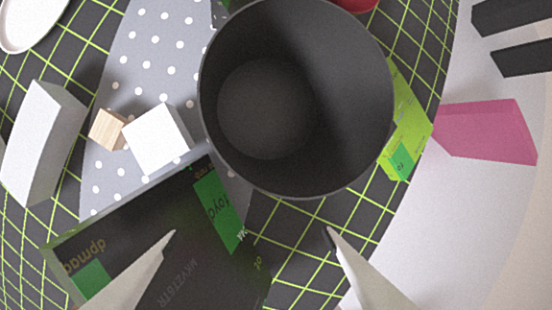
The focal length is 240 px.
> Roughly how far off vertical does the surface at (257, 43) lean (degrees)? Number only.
4
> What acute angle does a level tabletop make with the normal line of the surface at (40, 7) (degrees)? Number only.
90
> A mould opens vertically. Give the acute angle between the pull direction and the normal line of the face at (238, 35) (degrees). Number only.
87
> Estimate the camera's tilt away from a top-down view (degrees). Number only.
14
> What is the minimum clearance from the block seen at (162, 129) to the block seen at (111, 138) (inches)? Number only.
0.3
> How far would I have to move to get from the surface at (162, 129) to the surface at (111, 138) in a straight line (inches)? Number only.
2.5
